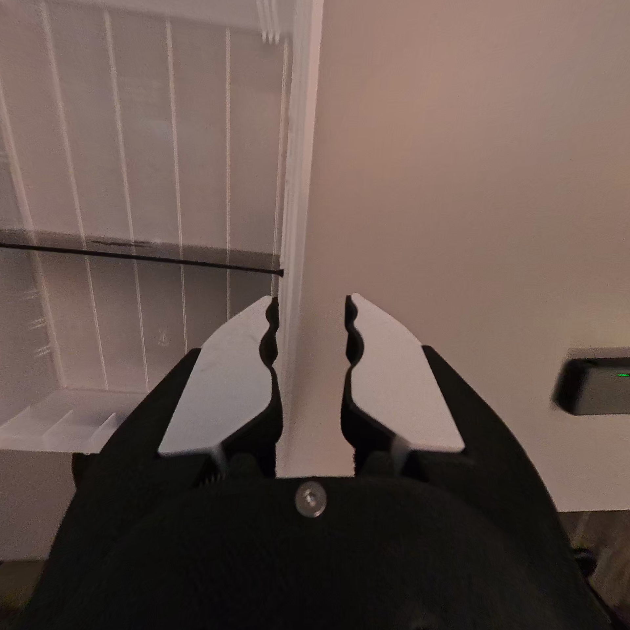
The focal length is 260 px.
* **measured depth of point (107, 445):** 6 centimeters
* **depth reading for point (582, 306):** 23 centimeters
* **point (189, 219) depth estimate:** 19 centimeters
* **nearer item, point (109, 156) vs point (581, 230):** point (109, 156)
* **estimated depth of point (418, 332):** 23 centimeters
